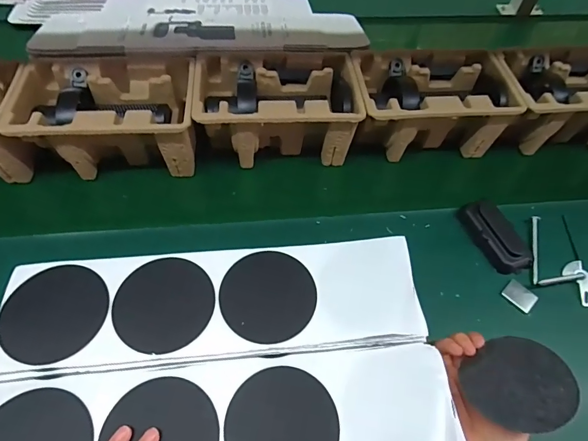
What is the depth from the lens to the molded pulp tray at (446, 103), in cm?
60.2
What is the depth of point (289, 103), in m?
0.53
